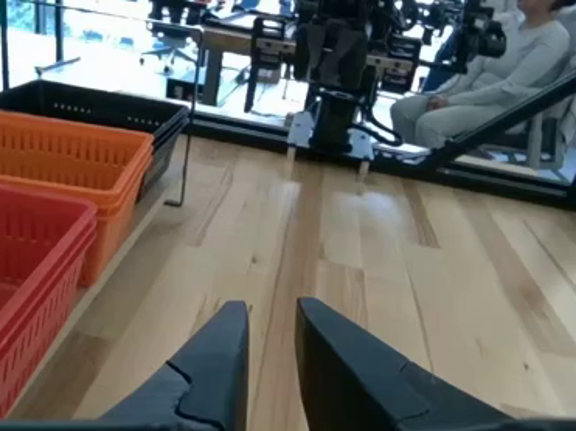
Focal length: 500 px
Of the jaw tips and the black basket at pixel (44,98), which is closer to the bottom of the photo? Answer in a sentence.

The jaw tips are nearer the bottom of the photo than the black basket at pixel (44,98).

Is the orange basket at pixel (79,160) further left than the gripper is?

yes

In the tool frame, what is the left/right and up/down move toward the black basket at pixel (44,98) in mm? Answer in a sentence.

Getting the TCP in line with the black basket at pixel (44,98) takes 182 mm left and 14 mm up.

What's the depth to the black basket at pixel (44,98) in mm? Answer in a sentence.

The black basket at pixel (44,98) appears at a camera distance of 478 mm.

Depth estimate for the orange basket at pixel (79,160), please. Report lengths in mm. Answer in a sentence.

Looking through the camera, the orange basket at pixel (79,160) is about 370 mm away.

